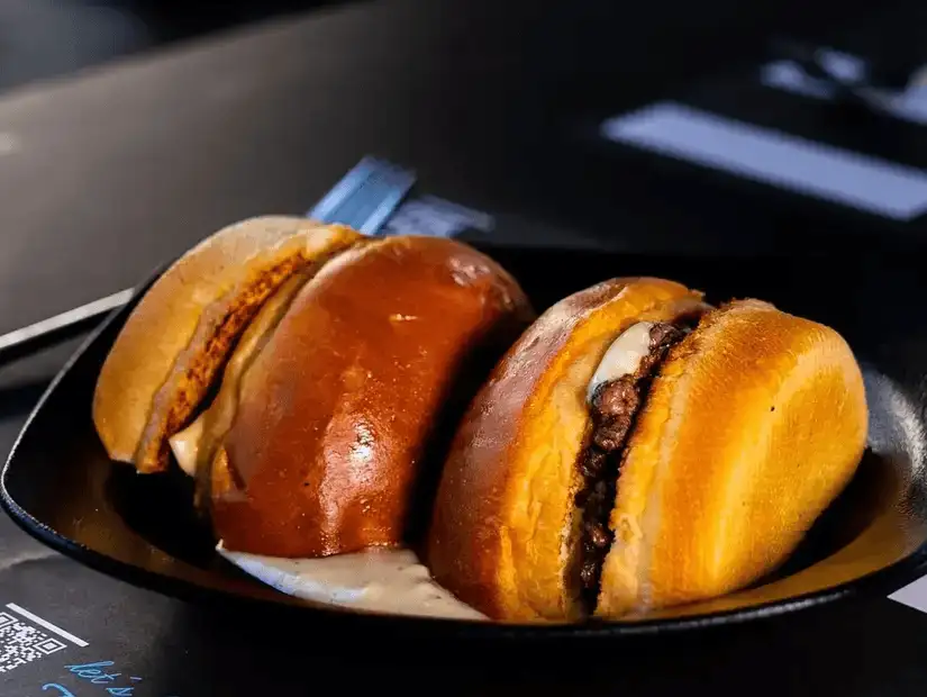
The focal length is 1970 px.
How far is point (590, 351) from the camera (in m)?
0.400
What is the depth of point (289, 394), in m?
0.420
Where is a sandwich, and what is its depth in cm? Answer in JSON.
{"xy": [306, 379], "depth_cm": 42.0}
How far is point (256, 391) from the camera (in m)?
0.424
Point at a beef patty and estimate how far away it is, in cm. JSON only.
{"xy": [609, 455], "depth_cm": 39.0}
